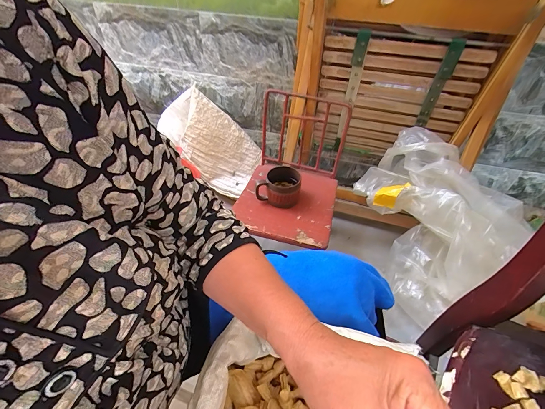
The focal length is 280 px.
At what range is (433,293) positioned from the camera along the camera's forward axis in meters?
0.74

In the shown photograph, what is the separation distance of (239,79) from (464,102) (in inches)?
28.77

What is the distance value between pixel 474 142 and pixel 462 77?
216mm

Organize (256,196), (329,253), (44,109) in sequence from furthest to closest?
(256,196), (329,253), (44,109)

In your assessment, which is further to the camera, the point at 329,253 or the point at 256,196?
the point at 256,196

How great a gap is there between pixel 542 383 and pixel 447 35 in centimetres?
72.8

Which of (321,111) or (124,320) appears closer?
(124,320)

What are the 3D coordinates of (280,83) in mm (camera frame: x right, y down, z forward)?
(28, -440, 1049)

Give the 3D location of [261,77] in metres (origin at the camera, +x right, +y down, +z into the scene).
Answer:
(-0.042, -0.463, 1.048)

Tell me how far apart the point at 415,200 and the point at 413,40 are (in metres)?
0.41

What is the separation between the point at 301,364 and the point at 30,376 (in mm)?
153

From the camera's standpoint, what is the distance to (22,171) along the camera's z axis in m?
0.14

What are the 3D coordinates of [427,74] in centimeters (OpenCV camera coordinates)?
(41.5, -34.7, 77.6)

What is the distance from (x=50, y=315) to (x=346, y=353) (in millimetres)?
175

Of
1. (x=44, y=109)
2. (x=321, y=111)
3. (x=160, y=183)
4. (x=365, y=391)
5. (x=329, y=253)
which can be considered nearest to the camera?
(x=44, y=109)

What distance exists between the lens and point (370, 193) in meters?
0.87

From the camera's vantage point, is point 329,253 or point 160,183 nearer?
point 160,183

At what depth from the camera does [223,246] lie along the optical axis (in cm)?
27.5

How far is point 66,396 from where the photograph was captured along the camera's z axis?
15.8 cm

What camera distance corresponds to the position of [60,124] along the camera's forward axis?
151mm

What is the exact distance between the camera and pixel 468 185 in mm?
737

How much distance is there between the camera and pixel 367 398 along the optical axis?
0.556ft

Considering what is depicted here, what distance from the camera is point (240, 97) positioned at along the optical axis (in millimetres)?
1122
